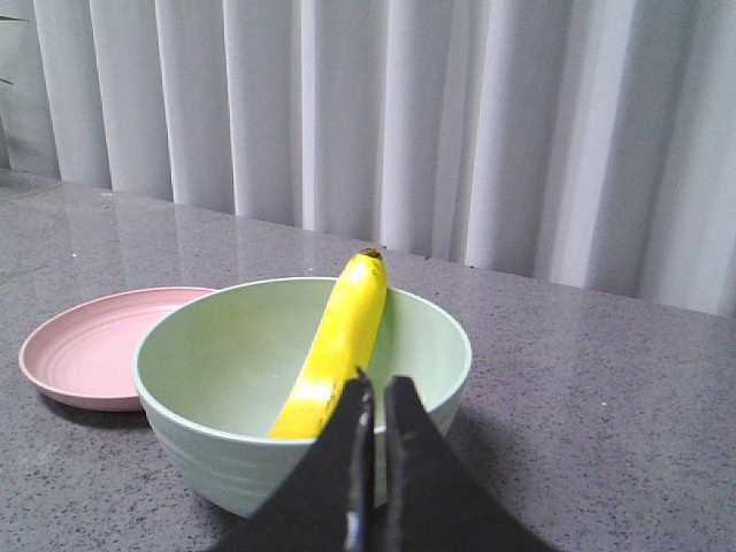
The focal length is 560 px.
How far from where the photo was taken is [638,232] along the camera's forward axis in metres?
0.64

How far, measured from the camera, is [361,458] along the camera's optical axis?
0.274 feet

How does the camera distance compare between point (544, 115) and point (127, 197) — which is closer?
point (544, 115)

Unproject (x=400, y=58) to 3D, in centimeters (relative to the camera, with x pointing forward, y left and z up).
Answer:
(69.6, -3.5, 25.3)

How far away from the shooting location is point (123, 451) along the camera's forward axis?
380 mm

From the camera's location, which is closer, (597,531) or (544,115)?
(597,531)

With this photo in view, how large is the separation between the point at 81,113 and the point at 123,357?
2.376ft

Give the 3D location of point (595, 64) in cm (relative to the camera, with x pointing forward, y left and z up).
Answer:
(60.5, -23.7, 21.2)

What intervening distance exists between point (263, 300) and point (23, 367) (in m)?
0.19

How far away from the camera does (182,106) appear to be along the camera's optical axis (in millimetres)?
892

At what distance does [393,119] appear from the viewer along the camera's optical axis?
0.73 metres

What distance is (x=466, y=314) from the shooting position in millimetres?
595

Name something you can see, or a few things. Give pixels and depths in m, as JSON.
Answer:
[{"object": "banana", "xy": [334, 351], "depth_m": 0.356}]

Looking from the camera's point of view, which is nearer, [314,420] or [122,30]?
[314,420]

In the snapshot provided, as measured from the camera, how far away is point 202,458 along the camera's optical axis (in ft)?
0.87

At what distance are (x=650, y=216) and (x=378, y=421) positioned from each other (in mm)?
629

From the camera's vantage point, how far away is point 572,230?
670 mm

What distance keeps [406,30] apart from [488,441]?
495 millimetres
